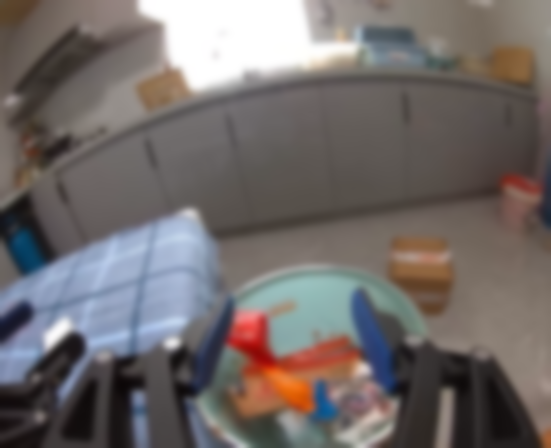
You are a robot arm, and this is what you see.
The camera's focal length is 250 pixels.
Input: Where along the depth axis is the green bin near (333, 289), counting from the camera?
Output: 28.2 centimeters
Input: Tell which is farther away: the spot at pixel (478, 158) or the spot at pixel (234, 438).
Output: the spot at pixel (478, 158)
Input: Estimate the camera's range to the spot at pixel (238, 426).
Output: 17.6 centimeters
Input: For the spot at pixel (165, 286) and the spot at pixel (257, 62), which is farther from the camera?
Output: the spot at pixel (257, 62)
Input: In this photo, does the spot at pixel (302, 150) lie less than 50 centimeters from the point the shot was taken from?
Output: no
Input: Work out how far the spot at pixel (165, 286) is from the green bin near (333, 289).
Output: 21.7 centimeters
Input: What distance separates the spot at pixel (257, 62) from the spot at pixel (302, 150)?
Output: 79.2 centimeters
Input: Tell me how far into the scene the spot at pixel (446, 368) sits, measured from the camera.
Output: 5.6 centimeters
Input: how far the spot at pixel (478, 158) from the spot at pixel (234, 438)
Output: 160.8 centimeters
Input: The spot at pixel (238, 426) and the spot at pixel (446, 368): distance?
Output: 21.1 centimeters
